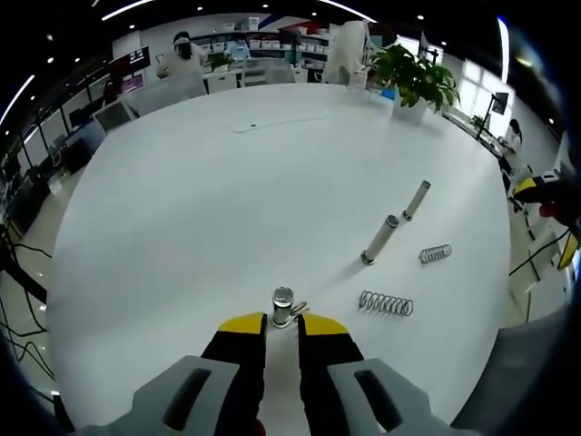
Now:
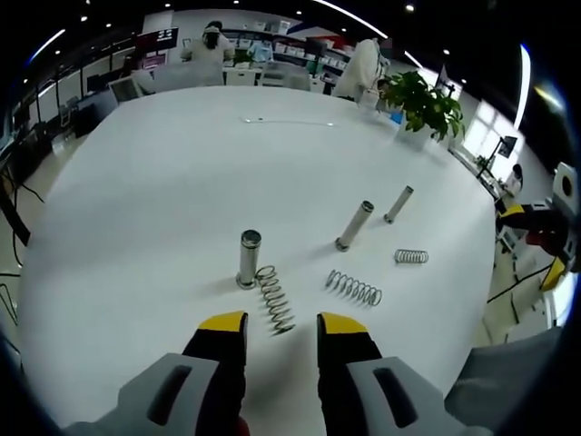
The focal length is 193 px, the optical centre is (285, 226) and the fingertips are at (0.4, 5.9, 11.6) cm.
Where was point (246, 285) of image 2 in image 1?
[281, 325]
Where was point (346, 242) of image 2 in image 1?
[372, 255]
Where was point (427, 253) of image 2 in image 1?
[450, 246]
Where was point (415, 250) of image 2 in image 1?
[438, 245]
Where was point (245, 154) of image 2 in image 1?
[247, 172]
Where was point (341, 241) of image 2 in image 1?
[367, 254]
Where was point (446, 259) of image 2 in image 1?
[466, 245]
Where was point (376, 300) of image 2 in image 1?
[408, 310]
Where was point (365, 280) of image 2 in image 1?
[395, 293]
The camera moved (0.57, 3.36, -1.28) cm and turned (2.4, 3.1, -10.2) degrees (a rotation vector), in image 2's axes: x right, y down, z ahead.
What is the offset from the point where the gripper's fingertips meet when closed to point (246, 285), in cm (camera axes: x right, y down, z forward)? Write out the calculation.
Match in image 1: (281, 325)
Lens distortion: too large to triangulate
Depth by eye ≈ 14.5 cm
Right of the camera ≈ -3.1 cm
Down from the camera ≈ 4.7 cm
From the fingertips = (right, down, depth) - fingertips = (-3.1, 4.7, 14.5) - (0.4, 5.9, 11.6) = (-3.5, -1.2, 2.9) cm
Between the fingers? no
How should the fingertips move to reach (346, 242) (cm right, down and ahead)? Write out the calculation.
Match in image 1: (372, 255)
Lens distortion: too large to triangulate
Depth by eye ≈ 18.3 cm
Right of the camera ≈ 6.0 cm
Down from the camera ≈ 1.5 cm
From the fingertips = (right, down, depth) - fingertips = (6.0, 1.5, 18.3) - (0.4, 5.9, 11.6) = (5.6, -4.4, 6.7) cm
Between the fingers? no
